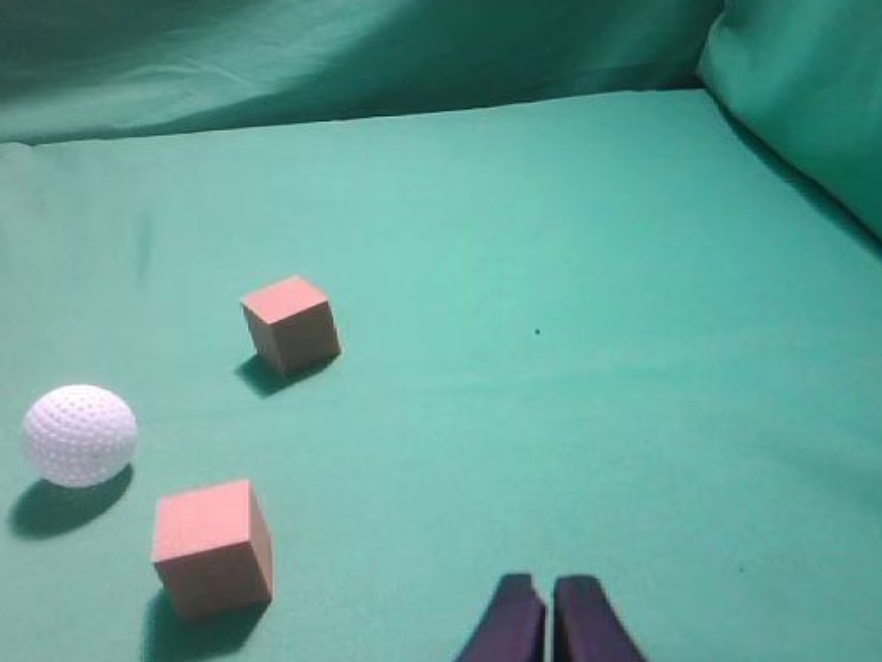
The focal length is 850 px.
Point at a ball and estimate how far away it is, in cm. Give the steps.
Location: (77, 435)
Endpoints: (70, 384), (90, 485)
Size in pixels = √((90 - 70)² + (485 - 384)²) = 103 px
True size ≈ 4.0 cm
Distance from the camera = focal length · true size / size in pixels = 850 · 4.0 / 103 = 33.0 cm
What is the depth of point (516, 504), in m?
0.32
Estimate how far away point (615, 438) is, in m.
0.35
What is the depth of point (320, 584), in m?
0.30
